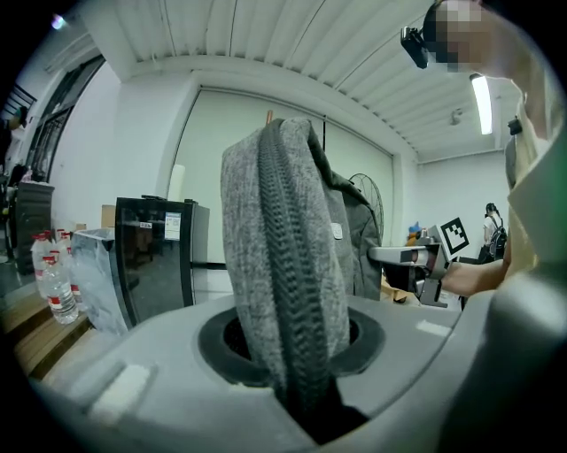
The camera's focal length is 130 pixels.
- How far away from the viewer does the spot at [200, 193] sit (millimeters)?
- 1226 millimeters
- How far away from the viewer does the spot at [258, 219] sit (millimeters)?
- 68 millimeters
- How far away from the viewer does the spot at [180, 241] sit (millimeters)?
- 454 millimeters
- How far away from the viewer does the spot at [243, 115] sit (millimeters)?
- 1297 millimeters
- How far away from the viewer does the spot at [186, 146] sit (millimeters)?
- 1127 millimeters
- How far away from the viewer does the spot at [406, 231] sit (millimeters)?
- 2156 millimeters
